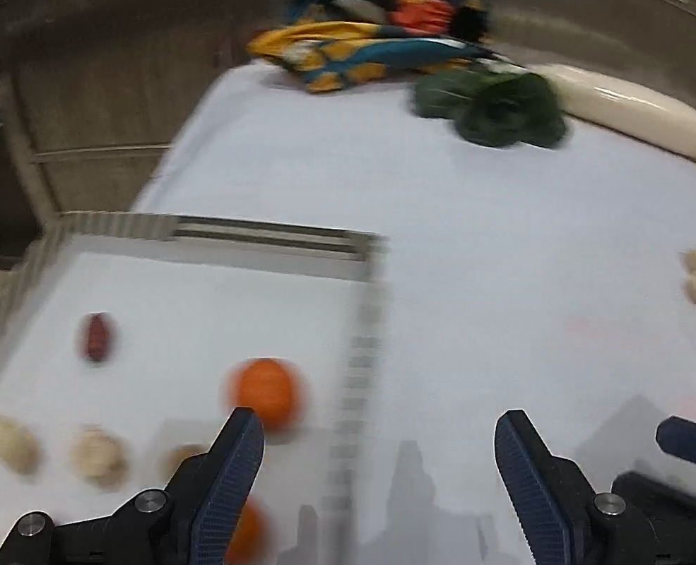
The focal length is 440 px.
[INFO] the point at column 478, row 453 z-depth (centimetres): 18.7
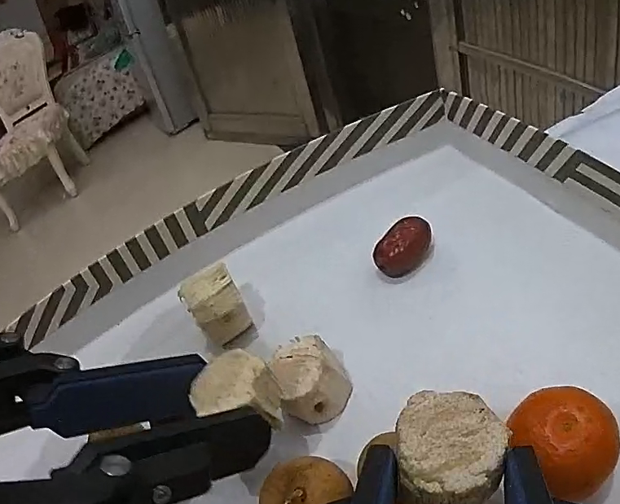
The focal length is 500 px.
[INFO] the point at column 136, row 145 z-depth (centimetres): 282.7
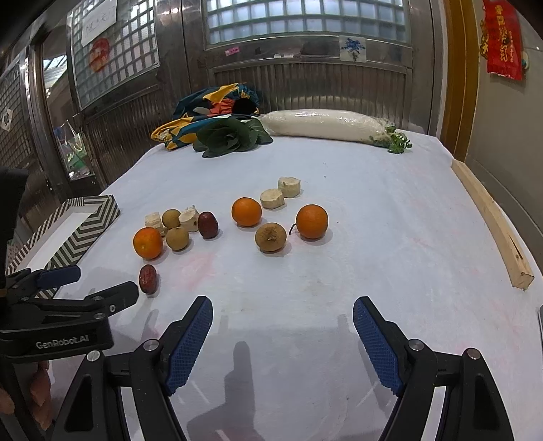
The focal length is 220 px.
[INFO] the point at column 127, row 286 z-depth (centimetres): 13.6
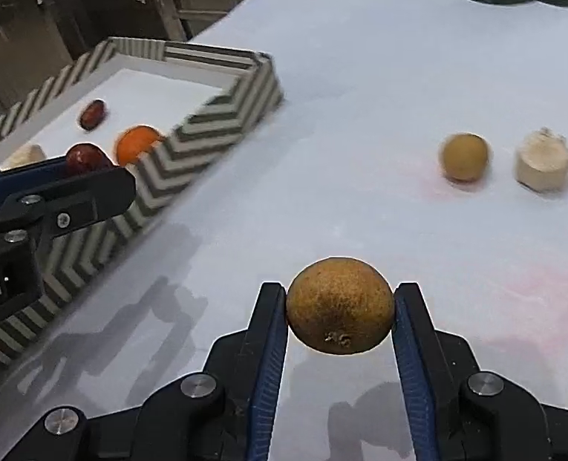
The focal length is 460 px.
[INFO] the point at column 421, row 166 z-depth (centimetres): 23.2
